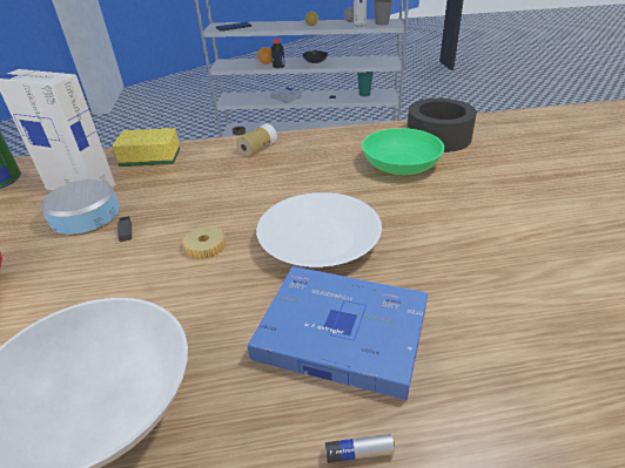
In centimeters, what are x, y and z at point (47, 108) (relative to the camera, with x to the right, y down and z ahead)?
(-32.7, -15.5, 57.8)

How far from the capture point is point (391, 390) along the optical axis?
369 millimetres

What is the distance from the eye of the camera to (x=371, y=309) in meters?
0.426

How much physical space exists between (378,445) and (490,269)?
249mm

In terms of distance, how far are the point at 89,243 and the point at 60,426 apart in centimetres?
25.4

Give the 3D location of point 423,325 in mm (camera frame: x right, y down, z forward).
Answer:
(108, 89, 435)

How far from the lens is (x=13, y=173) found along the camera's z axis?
68.8 centimetres

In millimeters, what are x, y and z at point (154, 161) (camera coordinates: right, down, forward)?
(-244, -113, 719)

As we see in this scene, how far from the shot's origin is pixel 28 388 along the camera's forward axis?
0.383 m

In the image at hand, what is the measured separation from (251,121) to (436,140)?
7.352ft

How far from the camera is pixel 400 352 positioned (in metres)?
0.384

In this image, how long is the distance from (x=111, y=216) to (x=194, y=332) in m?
0.240

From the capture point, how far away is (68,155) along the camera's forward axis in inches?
24.25

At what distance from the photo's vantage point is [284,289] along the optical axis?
1.488 feet

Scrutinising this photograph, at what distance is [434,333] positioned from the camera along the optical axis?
426mm

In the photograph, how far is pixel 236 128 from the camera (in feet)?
7.356
